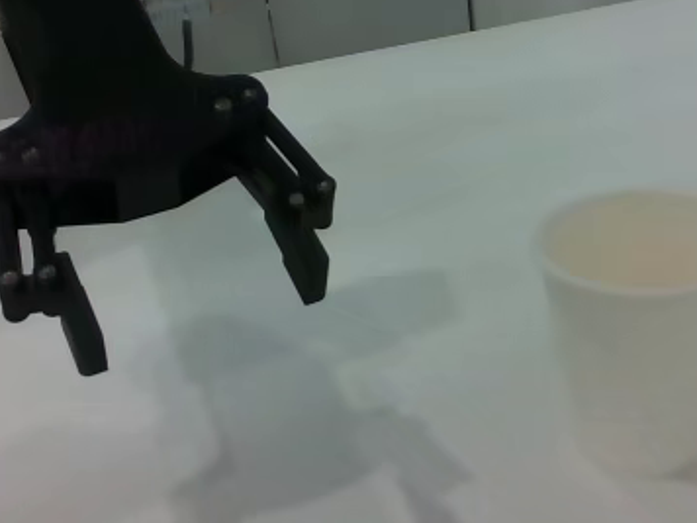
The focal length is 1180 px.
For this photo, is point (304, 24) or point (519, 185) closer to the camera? point (519, 185)
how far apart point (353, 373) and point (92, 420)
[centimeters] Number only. 10.7
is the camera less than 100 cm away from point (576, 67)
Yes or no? Yes.
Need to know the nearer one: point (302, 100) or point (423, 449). point (423, 449)
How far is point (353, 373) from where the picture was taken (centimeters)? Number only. 49.8
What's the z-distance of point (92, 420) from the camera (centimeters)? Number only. 49.1
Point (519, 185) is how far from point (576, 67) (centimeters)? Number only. 17.3
